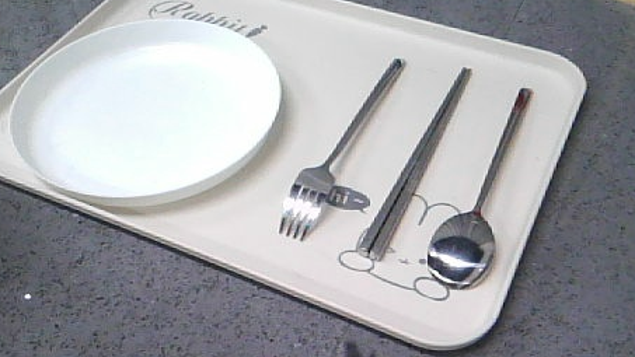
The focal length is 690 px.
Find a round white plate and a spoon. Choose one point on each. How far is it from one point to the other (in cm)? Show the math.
Round white plate: pixel (138, 116), depth ≈ 48.7 cm
Spoon: pixel (461, 245), depth ≈ 39.5 cm
Offset across the image ≈ 22.6 cm
Depth offset = 48.7 - 39.5 = 9.2 cm
Total distance = sqrt(offset across the image^2 + depth offset^2) = sqrt(22.6^2 + 9.2^2) = 24.4 cm
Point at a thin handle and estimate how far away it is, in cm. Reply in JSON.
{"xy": [395, 65], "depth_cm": 51.3}
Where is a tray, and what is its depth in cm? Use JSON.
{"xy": [331, 46], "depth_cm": 53.5}
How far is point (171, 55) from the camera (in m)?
0.53
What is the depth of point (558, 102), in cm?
48.5
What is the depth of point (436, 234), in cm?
40.4
